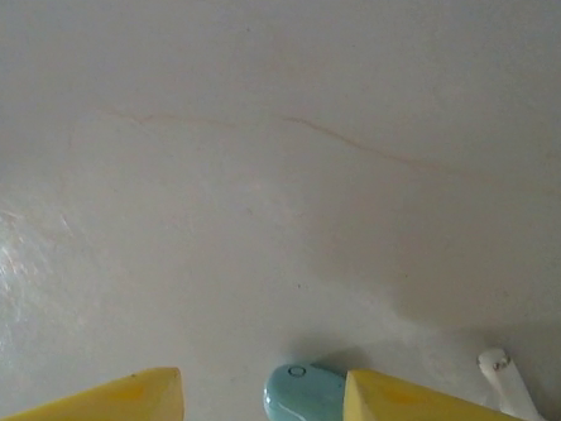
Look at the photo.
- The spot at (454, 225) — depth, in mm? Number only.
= 96
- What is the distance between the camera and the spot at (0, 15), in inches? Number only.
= 4.9
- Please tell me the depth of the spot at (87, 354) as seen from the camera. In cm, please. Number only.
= 15.6
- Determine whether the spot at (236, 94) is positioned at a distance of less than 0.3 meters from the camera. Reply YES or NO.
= YES
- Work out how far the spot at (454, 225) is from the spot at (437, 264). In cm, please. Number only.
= 0.9
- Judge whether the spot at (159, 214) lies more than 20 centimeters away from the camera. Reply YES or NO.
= NO
